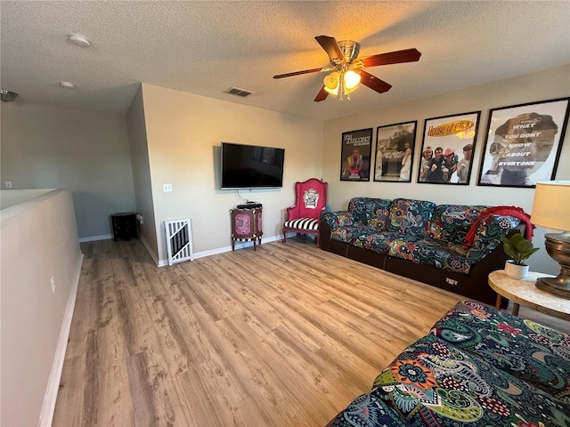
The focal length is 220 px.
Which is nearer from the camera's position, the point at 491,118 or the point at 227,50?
the point at 227,50

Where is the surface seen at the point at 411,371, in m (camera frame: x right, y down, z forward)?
(0.57, 0.71, 1.00)

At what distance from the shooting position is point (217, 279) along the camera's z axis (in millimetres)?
2904

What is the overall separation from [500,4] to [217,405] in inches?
126

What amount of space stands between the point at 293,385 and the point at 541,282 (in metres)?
2.01

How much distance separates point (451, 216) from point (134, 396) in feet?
12.1

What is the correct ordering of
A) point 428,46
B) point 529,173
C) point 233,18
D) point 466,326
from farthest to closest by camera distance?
point 529,173 → point 428,46 → point 233,18 → point 466,326

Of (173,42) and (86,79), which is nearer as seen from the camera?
(173,42)

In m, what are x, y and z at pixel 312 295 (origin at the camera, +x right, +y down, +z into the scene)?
(0.31, 0.93, 2.53)

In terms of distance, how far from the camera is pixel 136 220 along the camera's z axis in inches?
183

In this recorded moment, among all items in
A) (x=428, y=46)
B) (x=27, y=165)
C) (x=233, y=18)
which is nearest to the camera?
(x=233, y=18)

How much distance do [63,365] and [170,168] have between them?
7.80 ft

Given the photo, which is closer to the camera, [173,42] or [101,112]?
[173,42]

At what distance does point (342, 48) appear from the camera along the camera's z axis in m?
2.02

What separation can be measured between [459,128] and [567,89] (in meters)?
0.94

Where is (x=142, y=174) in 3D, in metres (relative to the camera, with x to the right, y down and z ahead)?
(-2.36, -0.64, 3.71)

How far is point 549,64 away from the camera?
2352mm

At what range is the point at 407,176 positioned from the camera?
368 centimetres

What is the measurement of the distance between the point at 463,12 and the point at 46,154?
5.95 m

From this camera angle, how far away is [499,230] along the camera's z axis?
7.64 feet

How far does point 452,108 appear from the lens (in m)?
3.14

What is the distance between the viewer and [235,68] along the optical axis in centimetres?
247

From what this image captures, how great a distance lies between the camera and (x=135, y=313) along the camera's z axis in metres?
2.20
